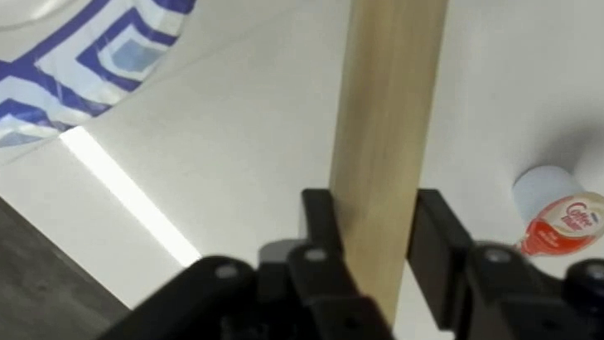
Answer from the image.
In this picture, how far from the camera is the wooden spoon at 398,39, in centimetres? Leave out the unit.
14.6
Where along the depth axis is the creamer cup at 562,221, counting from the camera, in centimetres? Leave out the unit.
25.8
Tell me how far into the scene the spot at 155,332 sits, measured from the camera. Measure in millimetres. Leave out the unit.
99
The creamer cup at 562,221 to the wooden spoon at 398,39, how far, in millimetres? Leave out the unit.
150
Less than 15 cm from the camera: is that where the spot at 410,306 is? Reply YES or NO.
NO
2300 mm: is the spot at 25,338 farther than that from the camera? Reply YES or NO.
NO
